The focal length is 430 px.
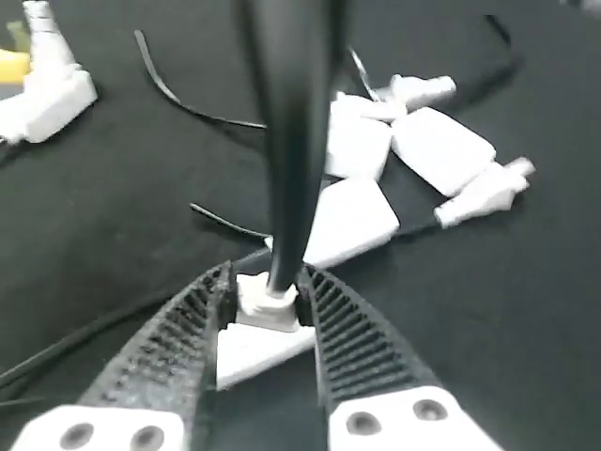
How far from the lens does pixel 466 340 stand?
184mm

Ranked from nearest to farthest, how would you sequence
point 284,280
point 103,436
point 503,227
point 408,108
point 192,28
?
point 103,436, point 284,280, point 503,227, point 408,108, point 192,28

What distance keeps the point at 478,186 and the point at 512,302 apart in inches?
2.31

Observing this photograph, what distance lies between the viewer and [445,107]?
0.864 feet

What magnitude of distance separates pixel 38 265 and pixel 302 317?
0.15m

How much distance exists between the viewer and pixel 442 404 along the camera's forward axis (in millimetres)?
77

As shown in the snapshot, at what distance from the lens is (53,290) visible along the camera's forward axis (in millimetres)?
196

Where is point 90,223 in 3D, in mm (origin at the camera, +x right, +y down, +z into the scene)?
(-104, 2, 218)

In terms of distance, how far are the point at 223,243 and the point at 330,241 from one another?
0.06 m

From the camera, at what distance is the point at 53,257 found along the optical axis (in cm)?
20.6

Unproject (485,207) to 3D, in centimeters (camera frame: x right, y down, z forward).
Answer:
(9.6, -0.6, 21.6)

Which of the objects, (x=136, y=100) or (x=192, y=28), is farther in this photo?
(x=192, y=28)

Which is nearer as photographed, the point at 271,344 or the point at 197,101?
the point at 271,344

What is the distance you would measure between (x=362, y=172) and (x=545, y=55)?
183 mm

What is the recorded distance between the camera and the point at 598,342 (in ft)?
0.60

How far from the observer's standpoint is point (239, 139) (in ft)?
0.83

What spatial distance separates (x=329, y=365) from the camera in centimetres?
8.9

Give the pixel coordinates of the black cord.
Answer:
(291, 141)
